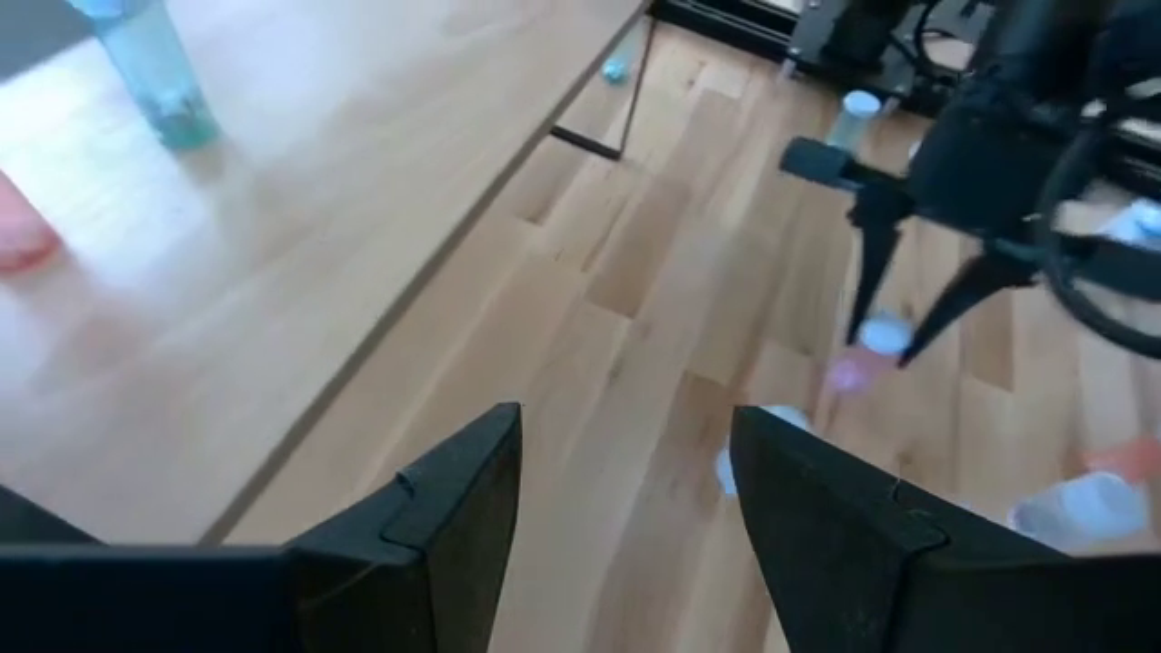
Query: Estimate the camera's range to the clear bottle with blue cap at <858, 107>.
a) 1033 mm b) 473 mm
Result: b
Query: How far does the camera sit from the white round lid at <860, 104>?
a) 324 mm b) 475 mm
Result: b
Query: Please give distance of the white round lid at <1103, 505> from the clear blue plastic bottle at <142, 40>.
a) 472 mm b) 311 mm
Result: a
